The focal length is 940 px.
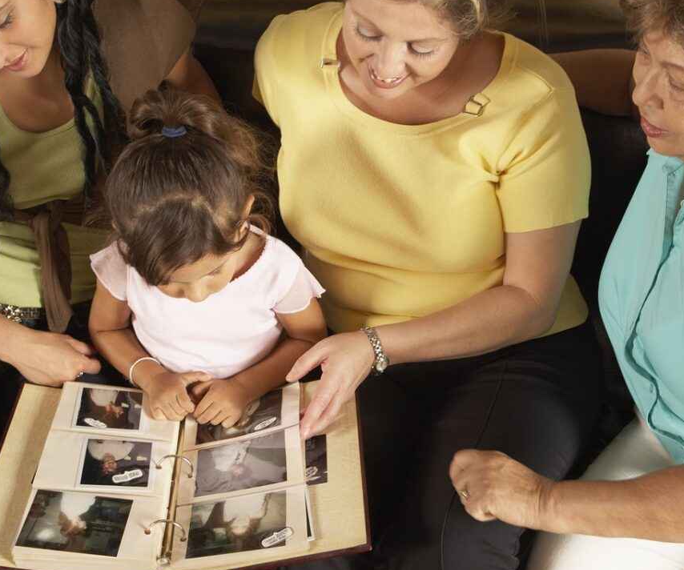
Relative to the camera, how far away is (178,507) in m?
1.48

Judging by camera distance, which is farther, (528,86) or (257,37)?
(257,37)

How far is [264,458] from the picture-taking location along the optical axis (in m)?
1.52

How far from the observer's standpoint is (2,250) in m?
1.85

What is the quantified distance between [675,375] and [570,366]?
0.95 ft

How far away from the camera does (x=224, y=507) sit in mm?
1450

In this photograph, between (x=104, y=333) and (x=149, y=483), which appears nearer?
(x=149, y=483)

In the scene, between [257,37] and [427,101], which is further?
[257,37]

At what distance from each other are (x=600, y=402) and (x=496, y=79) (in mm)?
637

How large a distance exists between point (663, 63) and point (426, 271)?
639mm

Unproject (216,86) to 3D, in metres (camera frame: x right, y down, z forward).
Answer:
(-0.26, -0.42, 1.95)

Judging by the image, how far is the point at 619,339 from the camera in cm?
161

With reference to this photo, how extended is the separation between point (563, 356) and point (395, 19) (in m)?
0.72

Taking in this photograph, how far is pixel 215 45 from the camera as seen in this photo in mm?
1939

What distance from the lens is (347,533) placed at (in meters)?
1.38

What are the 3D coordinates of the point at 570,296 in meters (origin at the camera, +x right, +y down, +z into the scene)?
(0.45, 0.02, 1.85)

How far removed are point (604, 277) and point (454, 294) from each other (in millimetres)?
272

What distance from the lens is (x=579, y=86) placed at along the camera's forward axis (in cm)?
179

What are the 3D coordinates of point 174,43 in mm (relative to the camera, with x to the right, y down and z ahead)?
(-327, -471, 1813)

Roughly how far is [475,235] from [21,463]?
0.87m

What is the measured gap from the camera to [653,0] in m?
1.23
